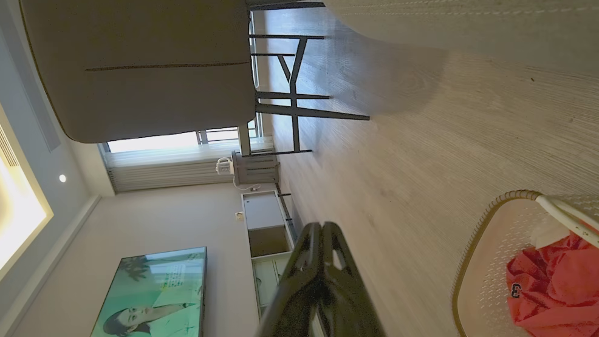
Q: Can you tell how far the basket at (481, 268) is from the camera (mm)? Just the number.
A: 444
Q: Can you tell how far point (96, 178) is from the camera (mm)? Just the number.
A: 3653
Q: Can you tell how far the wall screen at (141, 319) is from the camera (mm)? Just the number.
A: 2152
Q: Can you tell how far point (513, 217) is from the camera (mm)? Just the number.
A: 388
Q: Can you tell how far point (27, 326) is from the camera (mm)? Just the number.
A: 2229
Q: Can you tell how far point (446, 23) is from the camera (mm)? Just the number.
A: 221
